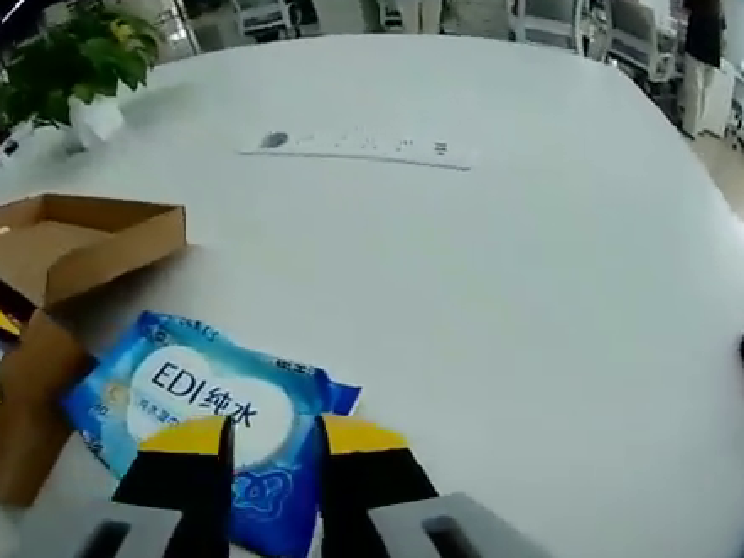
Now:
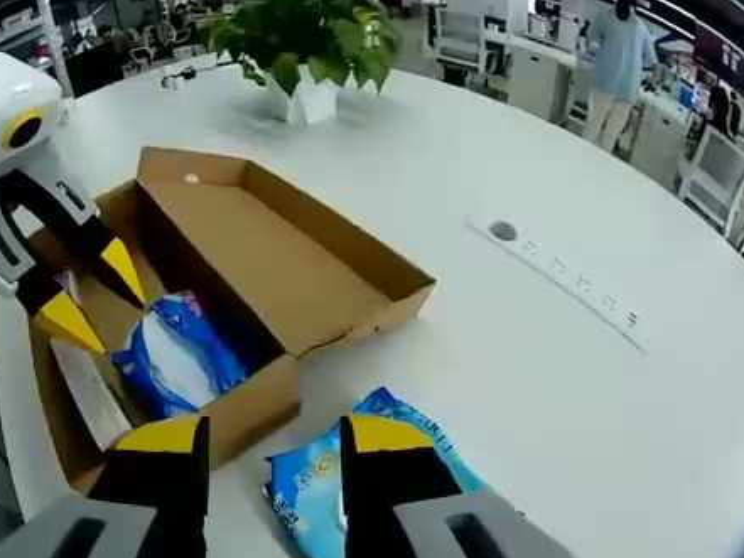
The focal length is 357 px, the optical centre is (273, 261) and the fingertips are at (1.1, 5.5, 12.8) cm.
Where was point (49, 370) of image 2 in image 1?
out of view
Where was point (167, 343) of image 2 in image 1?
out of view
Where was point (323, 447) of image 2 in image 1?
[102, 379]
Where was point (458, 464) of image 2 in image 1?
[231, 348]
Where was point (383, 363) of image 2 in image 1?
[163, 295]
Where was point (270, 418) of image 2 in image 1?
[71, 376]
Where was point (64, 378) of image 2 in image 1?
out of view
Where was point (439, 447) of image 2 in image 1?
[207, 339]
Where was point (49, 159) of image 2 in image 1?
out of view
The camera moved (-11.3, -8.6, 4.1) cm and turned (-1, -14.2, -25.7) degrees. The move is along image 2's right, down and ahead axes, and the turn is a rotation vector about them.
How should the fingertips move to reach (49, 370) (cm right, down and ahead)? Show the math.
Same point in image 1: out of view, so can't triangulate
Depth by eye: about 22.5 cm
Right of the camera: about -17.1 cm
Down from the camera: about 8.3 cm
Offset = (right, down, depth) - fingertips = (-17.1, 8.3, 22.5) - (1.1, 5.5, 12.8) = (-18.2, 2.8, 9.7) cm
If I closed now, would that point be between the fingertips? no
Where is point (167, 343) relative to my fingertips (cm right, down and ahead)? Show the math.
Same point in image 1: out of view, so can't triangulate
Depth by eye: about 25.8 cm
Right of the camera: about -8.0 cm
Down from the camera: about 6.2 cm
Offset = (right, down, depth) - fingertips = (-8.0, 6.2, 25.8) - (1.1, 5.5, 12.8) = (-9.1, 0.7, 13.0) cm
If I closed now, would that point be between the fingertips? no
